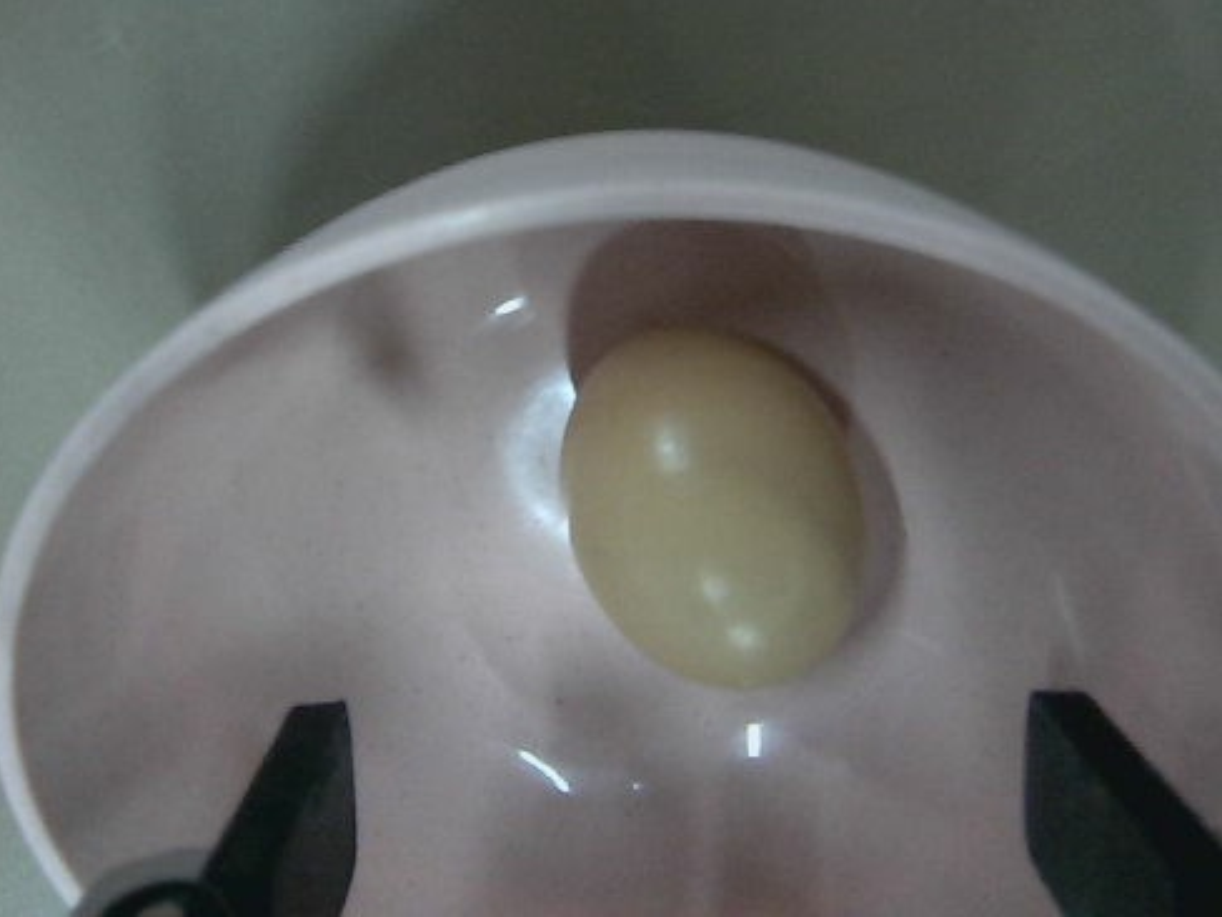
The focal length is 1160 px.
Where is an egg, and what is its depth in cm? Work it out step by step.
Location: (709, 484)
Opposite edges: (687, 331), (740, 688)
Apparent size = sqrt((740 - 687)^2 + (688 - 331)^2) = 361 px
True size ≈ 5.3 cm
Distance from the camera = focal length * true size / apparent size = 1160 * 5.3 / 361 = 17.0 cm
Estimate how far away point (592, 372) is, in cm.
16.8
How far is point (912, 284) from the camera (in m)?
0.165
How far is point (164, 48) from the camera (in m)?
0.163
